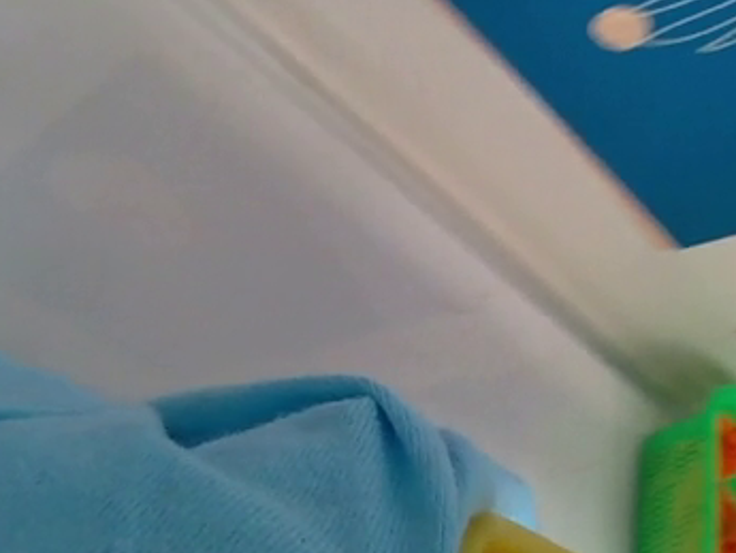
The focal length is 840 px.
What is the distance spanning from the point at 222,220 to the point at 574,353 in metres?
0.39

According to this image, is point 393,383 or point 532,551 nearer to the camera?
point 532,551

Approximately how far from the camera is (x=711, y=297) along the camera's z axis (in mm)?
747

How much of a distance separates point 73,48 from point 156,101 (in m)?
0.06

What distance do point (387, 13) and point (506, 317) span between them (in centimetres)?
28.7

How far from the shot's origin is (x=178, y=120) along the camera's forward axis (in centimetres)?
55.2

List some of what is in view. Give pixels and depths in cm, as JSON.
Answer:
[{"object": "basket", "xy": [683, 536], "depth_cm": 72.7}]

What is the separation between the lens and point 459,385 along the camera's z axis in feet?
2.21

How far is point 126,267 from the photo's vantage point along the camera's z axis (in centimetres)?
50.5

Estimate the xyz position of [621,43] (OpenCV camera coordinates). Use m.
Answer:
(0.170, -0.156, 0.548)

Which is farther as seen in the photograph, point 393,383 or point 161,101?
point 393,383

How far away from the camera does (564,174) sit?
0.67m

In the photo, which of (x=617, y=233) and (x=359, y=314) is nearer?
(x=359, y=314)

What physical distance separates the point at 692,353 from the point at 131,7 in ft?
2.00

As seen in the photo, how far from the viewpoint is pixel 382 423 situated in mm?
78

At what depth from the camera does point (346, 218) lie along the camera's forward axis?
2.074 feet

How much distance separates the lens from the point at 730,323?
30.39 inches

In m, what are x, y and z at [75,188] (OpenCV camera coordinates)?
(-0.169, -0.051, 0.495)
